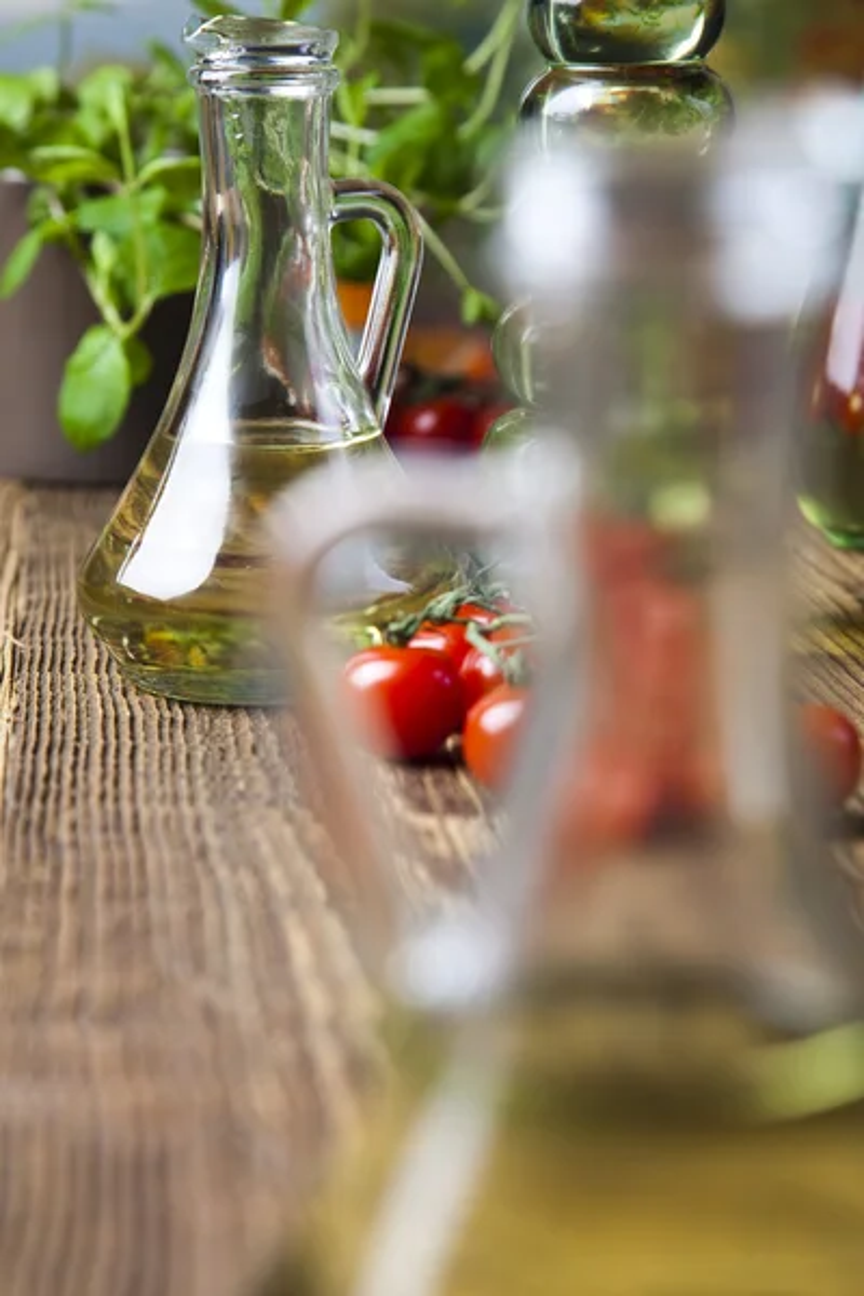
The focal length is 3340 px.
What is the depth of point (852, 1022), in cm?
56.5
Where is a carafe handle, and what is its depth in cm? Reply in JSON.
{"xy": [387, 279], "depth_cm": 91.7}
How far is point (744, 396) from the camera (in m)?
0.549
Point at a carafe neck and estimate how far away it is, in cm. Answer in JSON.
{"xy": [268, 182], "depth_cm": 85.2}
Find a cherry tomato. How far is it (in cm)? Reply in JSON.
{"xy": [405, 700], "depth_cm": 82.4}
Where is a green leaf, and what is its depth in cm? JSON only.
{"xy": [96, 389], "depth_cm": 112.6}
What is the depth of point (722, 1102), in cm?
54.9
